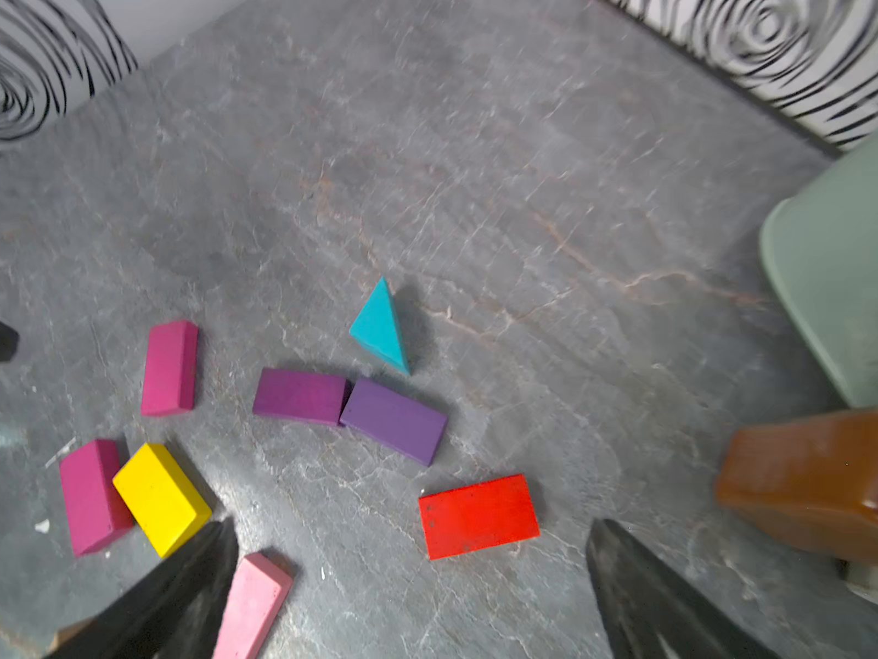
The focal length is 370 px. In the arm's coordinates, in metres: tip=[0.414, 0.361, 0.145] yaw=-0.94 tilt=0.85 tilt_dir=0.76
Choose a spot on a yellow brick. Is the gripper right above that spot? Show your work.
Yellow brick: at (168, 506)
Where the gripper would land: (443, 511)
Gap right in the picture ≈ -0.167 m
Gap up in the picture ≈ 0.000 m
Picture right, in the arm's axes = (cos(yaw), sin(yaw)) = (cos(-0.94), sin(-0.94)) = (0.590, -0.808)
Picture up, in the arm's axes = (-sin(yaw), cos(yaw)) = (0.808, 0.590)
Move = gap right × picture right + gap up × picture up = -0.167 × (0.590, -0.808) + 0.000 × (0.808, 0.590) = (-0.099, 0.135) m
New position = tip + move = (0.414, 0.361) + (-0.099, 0.135) = (0.315, 0.496) m
Length of the move = √((-0.099)² + 0.135²) = 0.167 m
Lined up (within 0.02 m)? 0.167 ≥ 0.02, so no
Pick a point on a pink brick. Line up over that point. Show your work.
Pink brick: at (168, 396)
Where the gripper would land: (443, 511)
Gap right in the picture ≈ -0.184 m
Gap up in the picture ≈ 0.062 m
Picture right, in the arm's axes = (cos(yaw), sin(yaw)) = (cos(-0.94), sin(-0.94)) = (0.590, -0.808)
Picture up, in the arm's axes = (-sin(yaw), cos(yaw)) = (0.808, 0.590)
Move = gap right × picture right + gap up × picture up = -0.184 × (0.590, -0.808) + 0.062 × (0.808, 0.590) = (-0.058, 0.185) m
New position = tip + move = (0.414, 0.361) + (-0.058, 0.185) = (0.356, 0.546) m
Length of the move = √((-0.058)² + 0.185²) = 0.194 m
Lined up before moving (within 0.02 m)? 0.194 ≥ 0.02, so no
